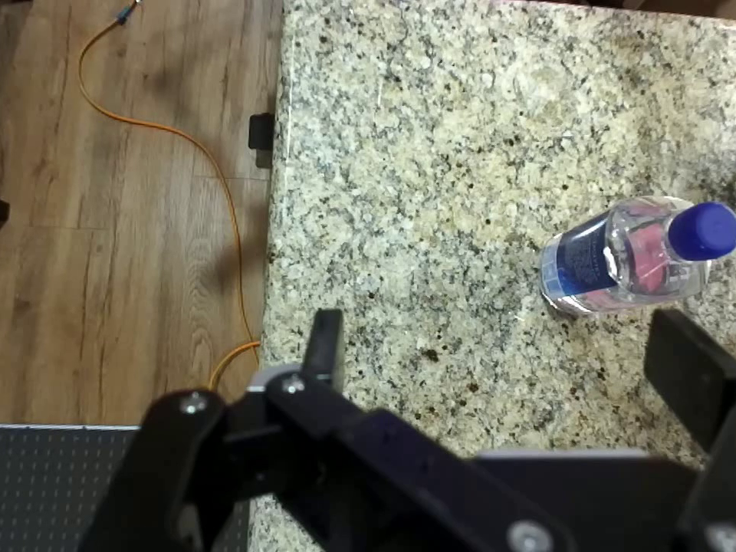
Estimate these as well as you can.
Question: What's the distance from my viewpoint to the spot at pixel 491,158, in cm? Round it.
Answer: 47

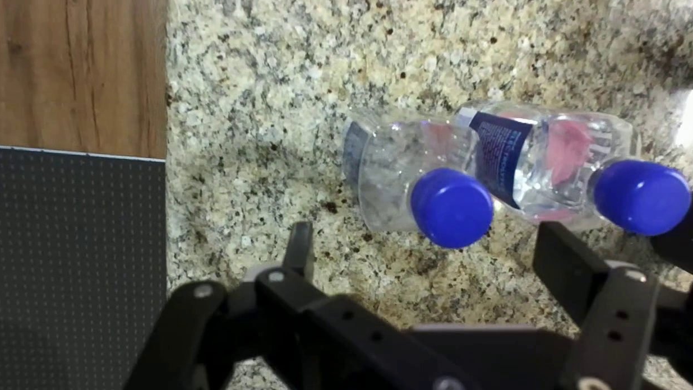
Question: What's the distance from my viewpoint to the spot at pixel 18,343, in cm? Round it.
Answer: 126

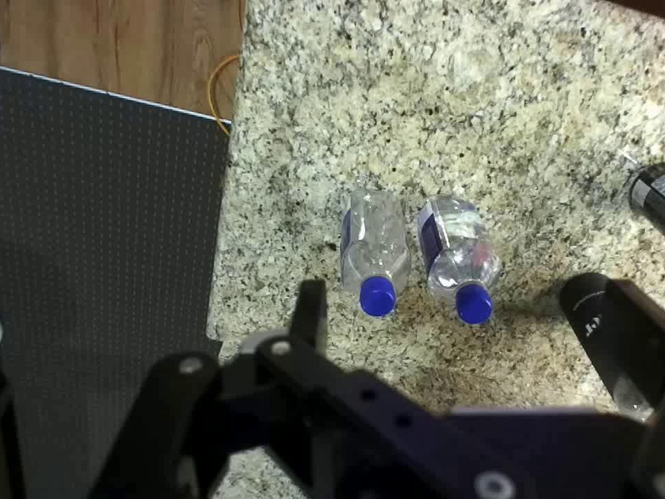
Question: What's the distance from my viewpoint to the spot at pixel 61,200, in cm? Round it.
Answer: 155

